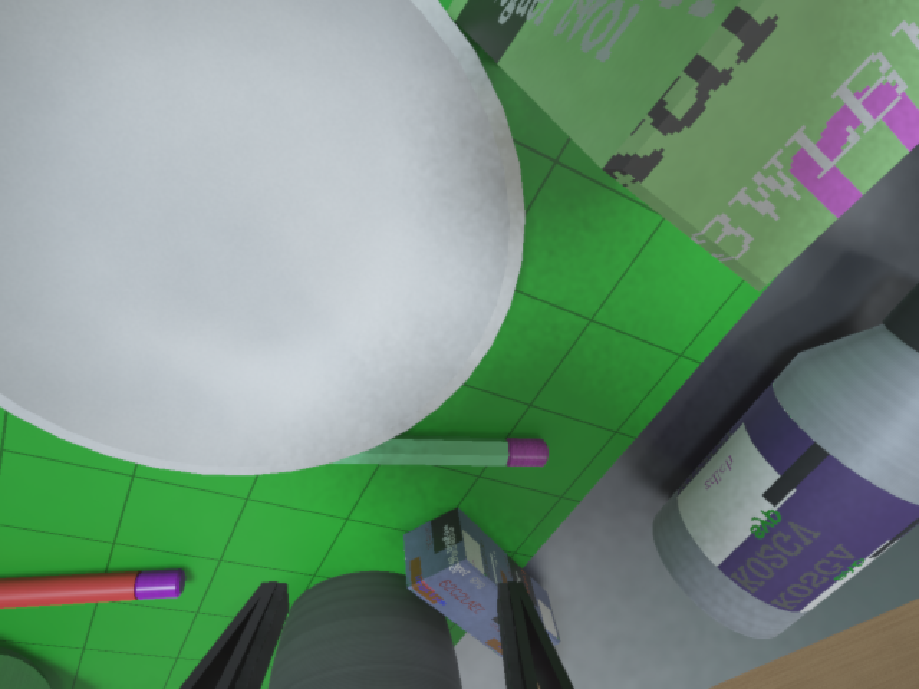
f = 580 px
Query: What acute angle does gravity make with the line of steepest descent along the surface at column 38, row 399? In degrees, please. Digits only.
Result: 31
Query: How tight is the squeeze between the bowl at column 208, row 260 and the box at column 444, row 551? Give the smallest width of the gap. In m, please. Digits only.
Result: 0.060
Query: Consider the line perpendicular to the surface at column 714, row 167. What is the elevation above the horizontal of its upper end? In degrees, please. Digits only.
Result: 90
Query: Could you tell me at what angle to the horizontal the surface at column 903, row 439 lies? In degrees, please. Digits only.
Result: 47
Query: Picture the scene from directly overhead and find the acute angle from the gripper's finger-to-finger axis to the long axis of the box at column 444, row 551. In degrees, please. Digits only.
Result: 57
